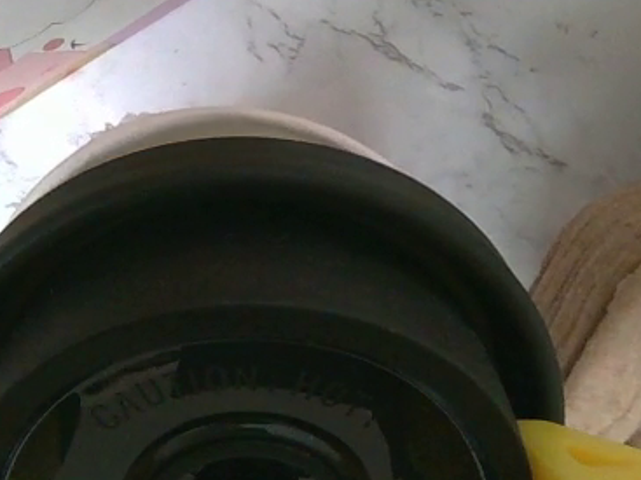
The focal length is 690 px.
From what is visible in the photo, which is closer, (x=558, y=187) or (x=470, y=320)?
(x=470, y=320)

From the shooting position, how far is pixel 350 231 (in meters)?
0.086

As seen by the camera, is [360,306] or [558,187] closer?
[360,306]

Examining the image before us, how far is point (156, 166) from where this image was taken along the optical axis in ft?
0.268

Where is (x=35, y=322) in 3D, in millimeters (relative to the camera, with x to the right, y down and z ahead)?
(-33, 10, 78)

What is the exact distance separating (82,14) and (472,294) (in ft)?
0.362

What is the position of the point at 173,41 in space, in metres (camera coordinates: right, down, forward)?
(-0.046, -0.063, 0.210)

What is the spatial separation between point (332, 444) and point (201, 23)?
0.162 metres

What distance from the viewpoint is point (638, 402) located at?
0.496ft

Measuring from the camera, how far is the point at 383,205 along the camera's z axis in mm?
86

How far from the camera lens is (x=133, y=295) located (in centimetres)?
7.2

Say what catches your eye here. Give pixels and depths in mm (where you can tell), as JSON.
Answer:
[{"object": "black lid", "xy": [240, 288], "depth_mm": 72}, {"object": "cup", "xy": [205, 124]}]

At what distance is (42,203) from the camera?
0.084 meters

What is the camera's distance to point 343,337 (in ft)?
0.241

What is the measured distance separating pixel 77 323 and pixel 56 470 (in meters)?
0.019

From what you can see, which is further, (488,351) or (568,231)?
(568,231)

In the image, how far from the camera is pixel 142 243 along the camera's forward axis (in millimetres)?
80

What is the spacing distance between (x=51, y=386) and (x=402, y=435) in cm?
3.9
